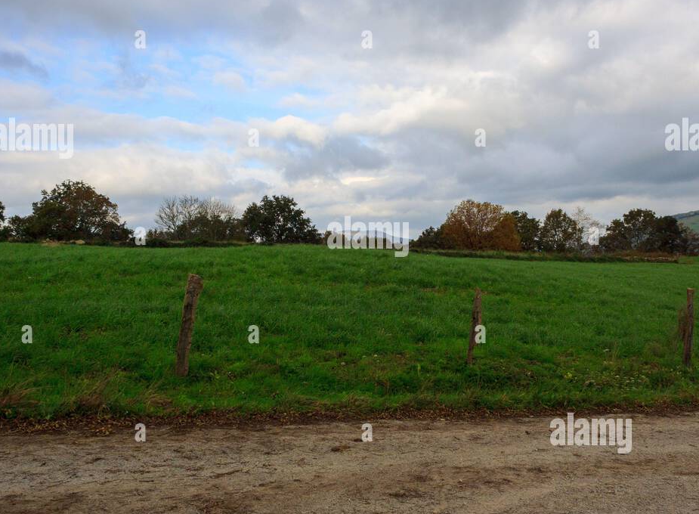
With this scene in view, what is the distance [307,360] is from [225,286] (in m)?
8.16

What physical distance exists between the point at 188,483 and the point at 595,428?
708 centimetres

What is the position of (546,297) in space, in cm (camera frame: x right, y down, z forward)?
(896, 185, 2419)

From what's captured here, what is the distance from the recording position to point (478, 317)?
13.4m

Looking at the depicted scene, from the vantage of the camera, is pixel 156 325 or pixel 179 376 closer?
pixel 179 376

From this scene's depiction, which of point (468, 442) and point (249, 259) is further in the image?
point (249, 259)

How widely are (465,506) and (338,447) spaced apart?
2.58 metres

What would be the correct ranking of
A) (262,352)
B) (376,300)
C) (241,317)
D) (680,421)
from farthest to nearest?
(376,300)
(241,317)
(262,352)
(680,421)

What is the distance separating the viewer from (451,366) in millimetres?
12859

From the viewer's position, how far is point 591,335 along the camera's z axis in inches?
675

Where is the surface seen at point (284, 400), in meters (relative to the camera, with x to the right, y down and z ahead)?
(-1.23, 2.74, 10.26)

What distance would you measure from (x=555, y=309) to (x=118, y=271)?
1776 cm

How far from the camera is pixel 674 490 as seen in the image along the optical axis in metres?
6.48

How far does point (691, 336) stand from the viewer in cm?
1449

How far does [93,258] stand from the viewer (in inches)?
994

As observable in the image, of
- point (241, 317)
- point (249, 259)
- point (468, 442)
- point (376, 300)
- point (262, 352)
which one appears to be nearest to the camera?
point (468, 442)

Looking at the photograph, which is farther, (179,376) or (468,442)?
(179,376)

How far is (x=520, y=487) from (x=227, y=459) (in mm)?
3838

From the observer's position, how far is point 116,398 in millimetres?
9652

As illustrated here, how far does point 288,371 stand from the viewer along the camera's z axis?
12212 millimetres

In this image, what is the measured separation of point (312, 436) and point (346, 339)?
19.9ft

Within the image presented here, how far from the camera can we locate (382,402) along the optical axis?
10.6 metres

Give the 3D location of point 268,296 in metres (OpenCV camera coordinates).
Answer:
(-2.78, 1.39, 18.76)
